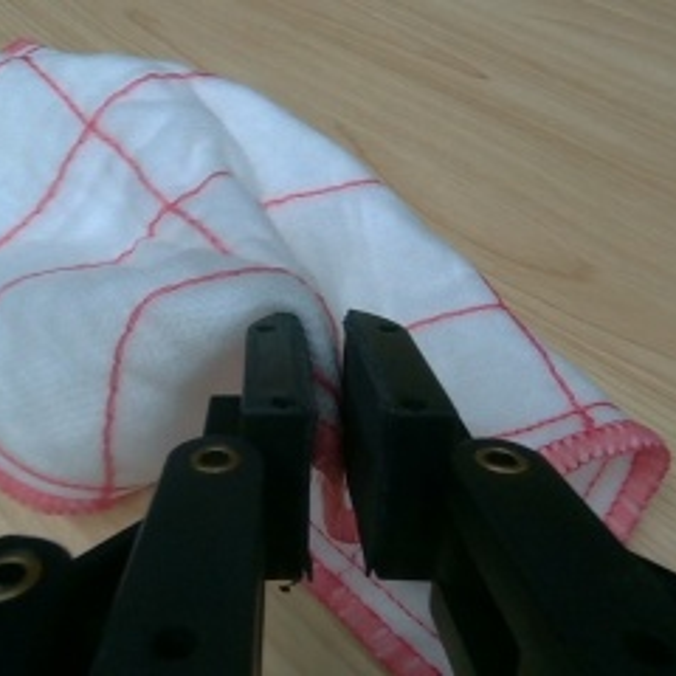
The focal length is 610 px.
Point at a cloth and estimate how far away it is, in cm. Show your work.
Location: (66, 209)
Opposite edges: (9, 490), (269, 101)
Size in the image = sqrt((269 - 9)^2 + (490 - 101)^2) = 468 px
Real size: about 12.9 cm
Distance from the camera = focal length * real size / size in the image = 610 * 12.9 / 468 = 16.8 cm
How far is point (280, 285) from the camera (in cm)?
11.8
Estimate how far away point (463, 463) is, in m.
0.070
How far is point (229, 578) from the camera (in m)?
0.054
